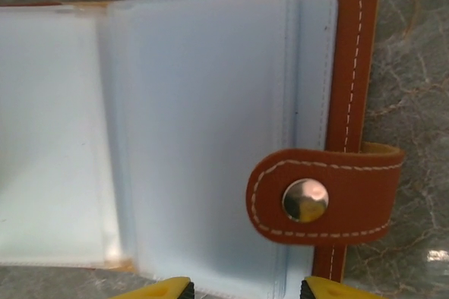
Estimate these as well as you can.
The forward distance from the fingertips along the approach axis to the sleeves at x=205, y=135 is 0.8 inches.
Lining up the fingers on the sleeves at x=205, y=135 means moving them 0.5 inches left and 1.7 inches up.
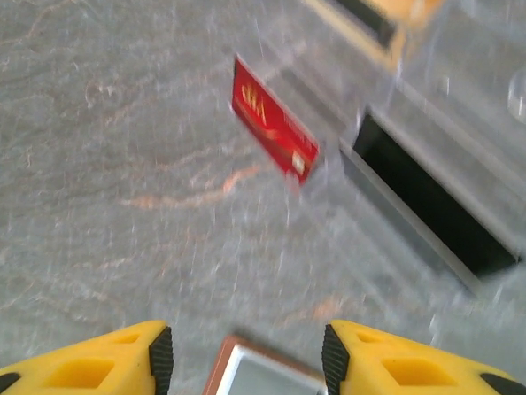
The forward distance from the fingertips along the approach axis to the tan-orange card at x=384, y=10 is 4.4 inches.
Lining up the fingers on the red card at x=274, y=128 means moving them 0.7 inches right and 0.7 inches up.
